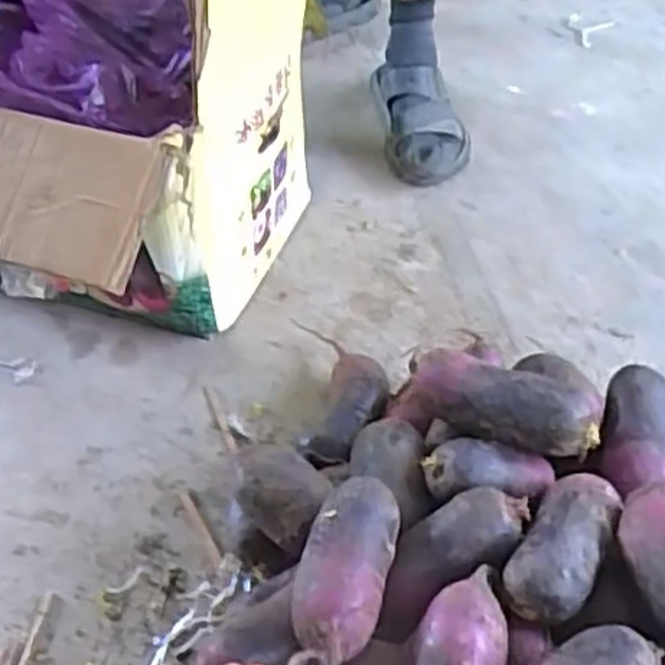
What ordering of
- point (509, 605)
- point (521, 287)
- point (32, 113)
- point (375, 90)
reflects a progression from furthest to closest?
point (375, 90) > point (521, 287) > point (32, 113) > point (509, 605)

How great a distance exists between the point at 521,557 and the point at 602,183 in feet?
2.313

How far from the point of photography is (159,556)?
2.639 feet

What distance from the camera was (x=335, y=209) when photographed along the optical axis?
1175mm

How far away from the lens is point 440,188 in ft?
3.842

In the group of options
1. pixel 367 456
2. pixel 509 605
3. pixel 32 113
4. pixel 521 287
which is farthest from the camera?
pixel 521 287

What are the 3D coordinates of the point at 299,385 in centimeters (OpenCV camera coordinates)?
(-3.5, 5.6, 94.7)

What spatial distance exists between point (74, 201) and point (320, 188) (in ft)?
1.673

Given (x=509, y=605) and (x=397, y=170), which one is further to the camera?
(x=397, y=170)

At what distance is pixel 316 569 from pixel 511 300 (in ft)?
1.686

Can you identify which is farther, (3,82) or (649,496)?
(3,82)

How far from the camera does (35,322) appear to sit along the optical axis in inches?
40.15

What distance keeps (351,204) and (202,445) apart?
426mm

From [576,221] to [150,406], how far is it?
0.588 metres

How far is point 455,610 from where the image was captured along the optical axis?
1.965ft

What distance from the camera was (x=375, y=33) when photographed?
158.0 cm

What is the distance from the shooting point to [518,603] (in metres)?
0.623

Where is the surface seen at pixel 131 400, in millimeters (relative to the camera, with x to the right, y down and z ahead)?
(-212, 72, 945)

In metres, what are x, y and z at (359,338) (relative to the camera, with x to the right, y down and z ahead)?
(0.030, 0.006, 1.012)

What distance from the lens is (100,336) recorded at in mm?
1002

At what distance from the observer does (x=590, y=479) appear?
692 millimetres

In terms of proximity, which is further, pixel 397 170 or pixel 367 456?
pixel 397 170

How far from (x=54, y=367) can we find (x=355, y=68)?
764 millimetres
